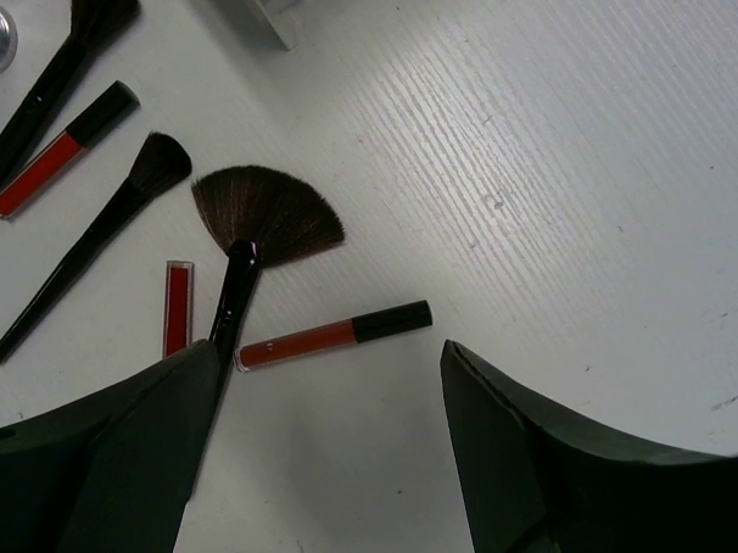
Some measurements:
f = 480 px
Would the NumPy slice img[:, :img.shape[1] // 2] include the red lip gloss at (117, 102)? yes
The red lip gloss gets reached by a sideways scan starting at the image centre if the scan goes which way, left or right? left
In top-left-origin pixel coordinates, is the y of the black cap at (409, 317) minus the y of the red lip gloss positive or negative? positive
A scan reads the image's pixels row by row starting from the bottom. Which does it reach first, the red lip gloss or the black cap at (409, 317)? the black cap
